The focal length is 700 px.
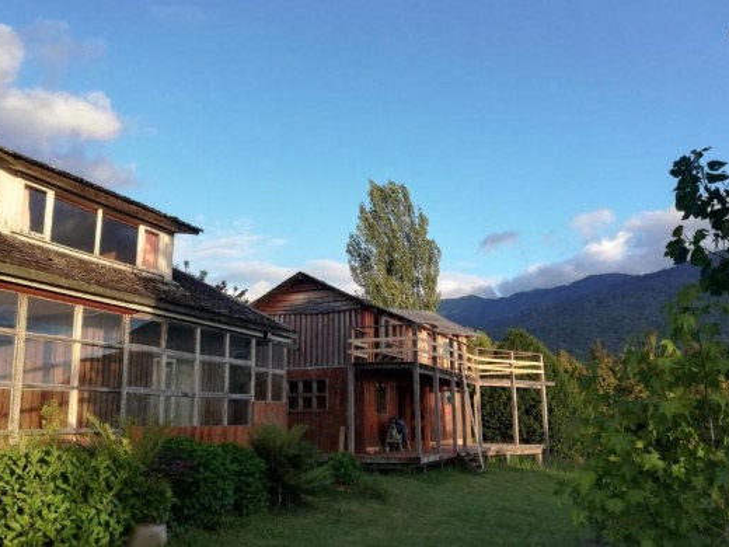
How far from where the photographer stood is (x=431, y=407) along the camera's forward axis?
32.5 meters

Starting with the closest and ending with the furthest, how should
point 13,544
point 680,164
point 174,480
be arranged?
point 680,164 < point 13,544 < point 174,480

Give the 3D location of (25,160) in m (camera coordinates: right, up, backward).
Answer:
(-6.58, 2.19, -13.50)

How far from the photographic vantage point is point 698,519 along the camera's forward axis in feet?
13.8

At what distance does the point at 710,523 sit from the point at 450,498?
13.9 meters

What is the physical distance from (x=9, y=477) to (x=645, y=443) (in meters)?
7.60

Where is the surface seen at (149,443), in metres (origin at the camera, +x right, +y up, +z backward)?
(-3.33, -2.64, -10.78)

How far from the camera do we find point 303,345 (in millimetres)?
27578

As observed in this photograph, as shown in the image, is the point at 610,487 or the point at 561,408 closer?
the point at 610,487

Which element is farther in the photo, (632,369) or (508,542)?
(508,542)

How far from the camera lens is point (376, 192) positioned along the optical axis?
46.4 m

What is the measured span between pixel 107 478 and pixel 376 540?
4.62 meters

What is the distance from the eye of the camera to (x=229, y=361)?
17398mm

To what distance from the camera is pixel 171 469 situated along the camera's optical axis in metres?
10.8

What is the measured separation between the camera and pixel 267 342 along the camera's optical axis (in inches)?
750

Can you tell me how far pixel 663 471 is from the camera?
14.5 feet

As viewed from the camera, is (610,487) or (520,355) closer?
(610,487)

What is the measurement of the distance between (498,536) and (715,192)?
33.0 feet

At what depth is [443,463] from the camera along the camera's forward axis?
24457mm

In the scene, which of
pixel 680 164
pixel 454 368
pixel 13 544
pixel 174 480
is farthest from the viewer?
pixel 454 368

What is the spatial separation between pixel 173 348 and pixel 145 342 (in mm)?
899

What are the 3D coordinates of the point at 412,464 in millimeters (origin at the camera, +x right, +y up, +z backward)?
(1553, -6168, -22649)

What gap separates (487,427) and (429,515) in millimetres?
19146
